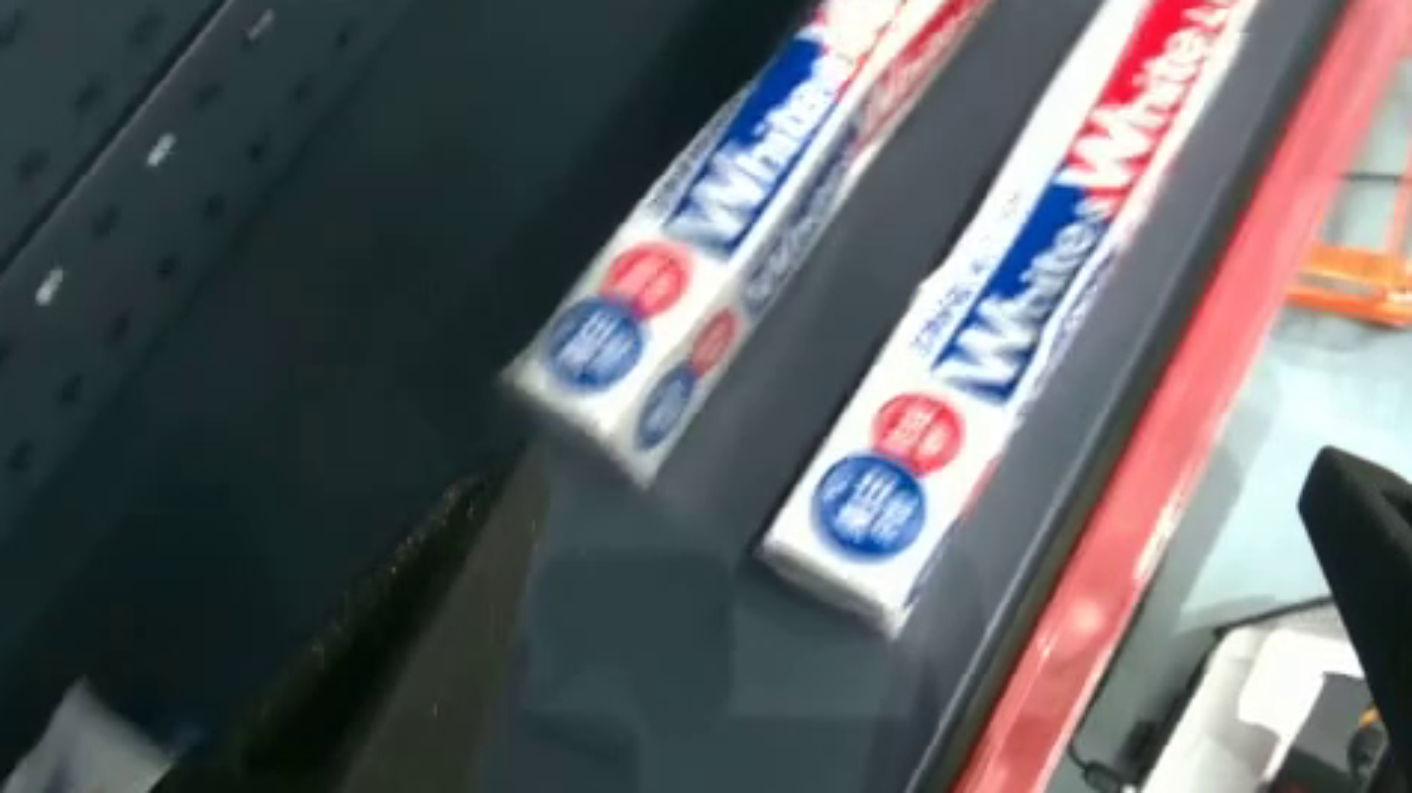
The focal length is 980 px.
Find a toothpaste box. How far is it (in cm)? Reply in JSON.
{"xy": [890, 485], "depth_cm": 25.2}
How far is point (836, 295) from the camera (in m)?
0.311
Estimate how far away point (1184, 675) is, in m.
1.049
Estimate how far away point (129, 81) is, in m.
0.290
